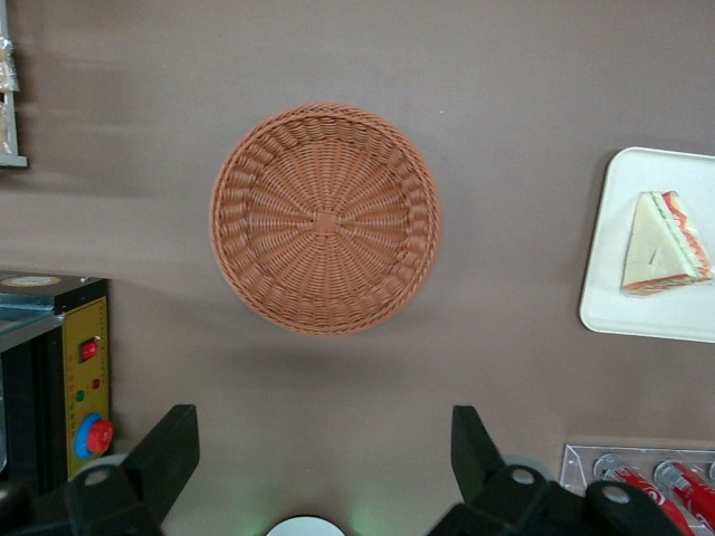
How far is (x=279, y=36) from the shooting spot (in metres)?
0.56

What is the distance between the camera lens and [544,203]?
604mm

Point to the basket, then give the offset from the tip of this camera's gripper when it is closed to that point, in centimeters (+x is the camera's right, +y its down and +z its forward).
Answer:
(326, 219), offset (-3.4, -12.6, 42.3)

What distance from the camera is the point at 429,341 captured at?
634 millimetres

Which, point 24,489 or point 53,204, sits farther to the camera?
point 53,204

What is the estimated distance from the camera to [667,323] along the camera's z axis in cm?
63.7

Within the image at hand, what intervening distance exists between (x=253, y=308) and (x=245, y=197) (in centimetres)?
14.7

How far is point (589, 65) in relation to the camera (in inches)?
22.54

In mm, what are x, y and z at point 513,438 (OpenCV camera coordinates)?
(236, 254, 666)

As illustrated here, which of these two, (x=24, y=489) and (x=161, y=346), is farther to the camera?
(x=161, y=346)

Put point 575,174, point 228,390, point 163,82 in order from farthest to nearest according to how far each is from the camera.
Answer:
point 228,390
point 575,174
point 163,82

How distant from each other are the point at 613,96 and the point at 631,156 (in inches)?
3.35

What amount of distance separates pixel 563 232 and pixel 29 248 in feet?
2.44

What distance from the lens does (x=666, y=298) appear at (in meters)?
0.63

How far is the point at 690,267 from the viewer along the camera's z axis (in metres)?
0.52

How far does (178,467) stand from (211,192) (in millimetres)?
508

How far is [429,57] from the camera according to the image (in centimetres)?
56.6

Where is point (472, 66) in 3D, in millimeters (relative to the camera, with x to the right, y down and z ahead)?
(147, -274, 569)
